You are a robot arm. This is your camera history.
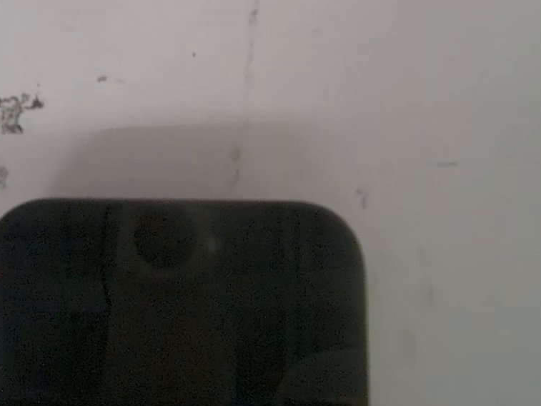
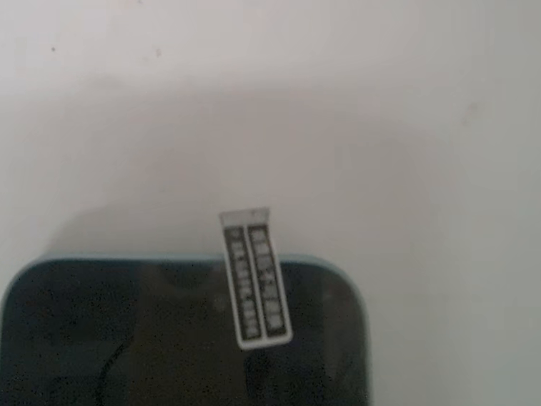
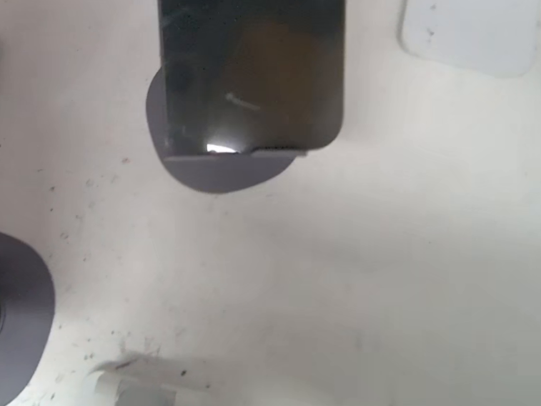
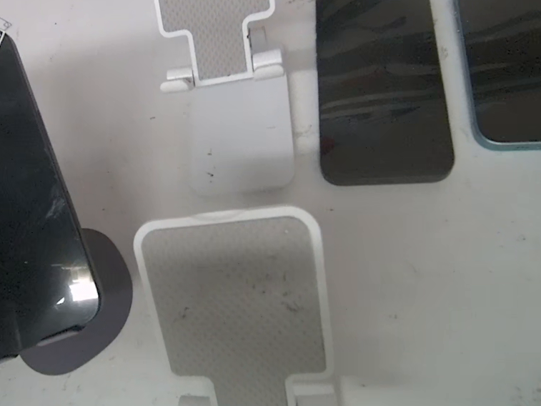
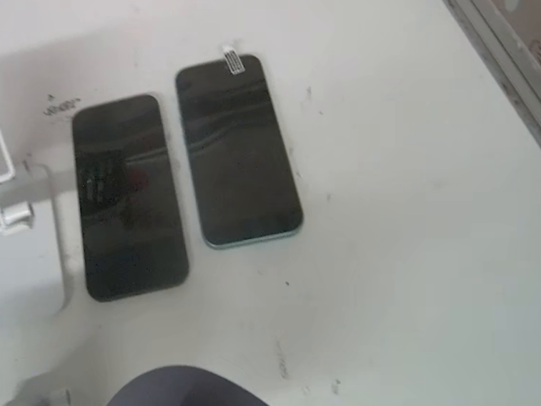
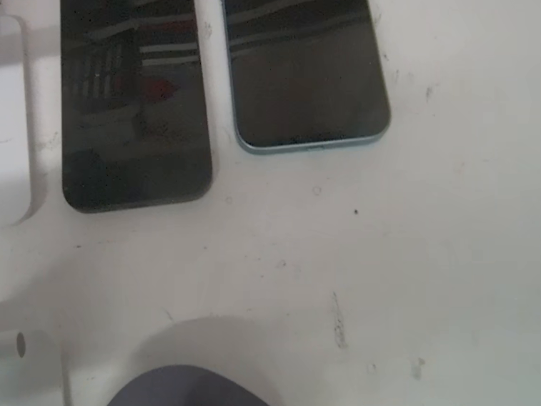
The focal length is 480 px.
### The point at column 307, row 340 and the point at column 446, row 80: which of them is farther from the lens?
the point at column 446, row 80

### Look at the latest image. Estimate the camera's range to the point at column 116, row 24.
236 mm

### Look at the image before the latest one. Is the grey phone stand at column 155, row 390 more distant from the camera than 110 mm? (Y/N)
Y

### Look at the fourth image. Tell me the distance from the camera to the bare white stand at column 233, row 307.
179 mm

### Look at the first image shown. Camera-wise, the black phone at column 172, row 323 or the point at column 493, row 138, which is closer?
the black phone at column 172, row 323

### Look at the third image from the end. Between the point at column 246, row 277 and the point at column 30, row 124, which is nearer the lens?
the point at column 246, row 277

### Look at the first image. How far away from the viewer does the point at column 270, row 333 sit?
88 mm

